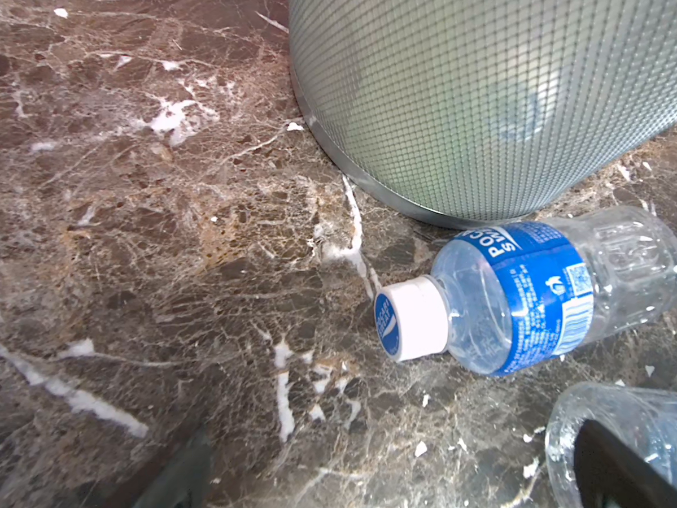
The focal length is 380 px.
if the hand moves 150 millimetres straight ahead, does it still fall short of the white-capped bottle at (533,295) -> No.
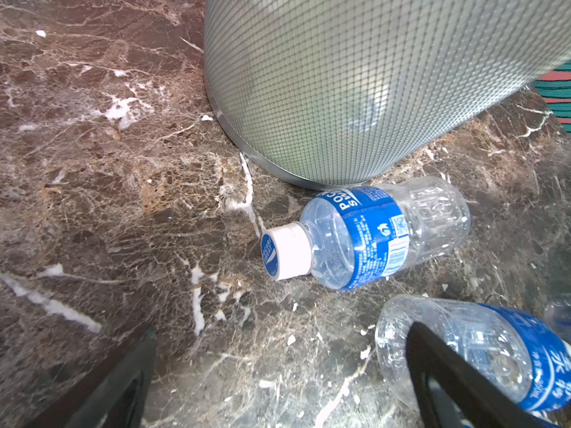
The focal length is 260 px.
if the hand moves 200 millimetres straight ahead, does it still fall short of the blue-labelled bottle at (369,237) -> No.
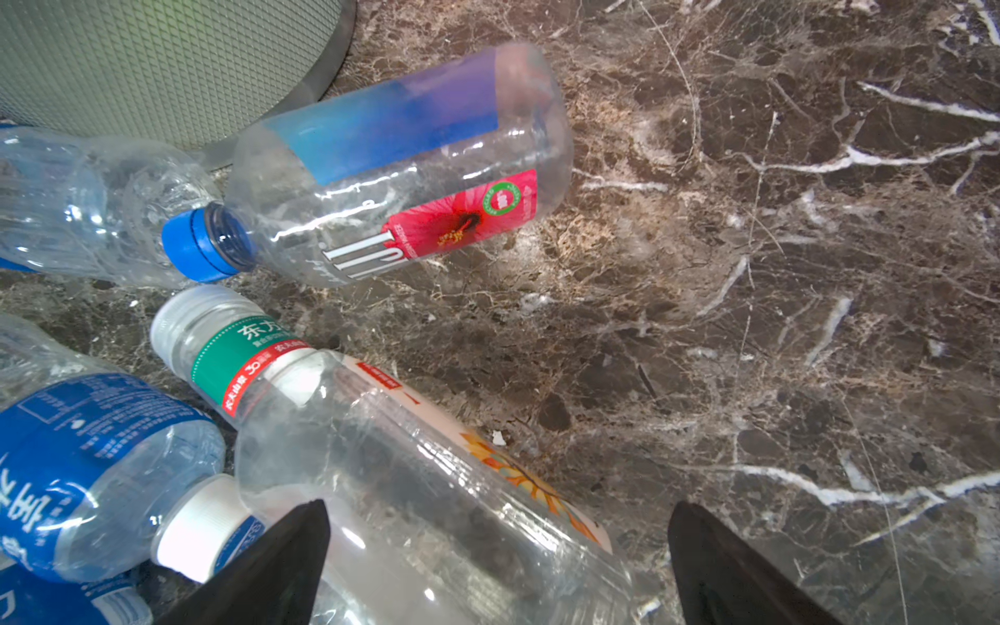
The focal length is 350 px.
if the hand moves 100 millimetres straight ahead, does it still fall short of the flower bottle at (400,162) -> No.
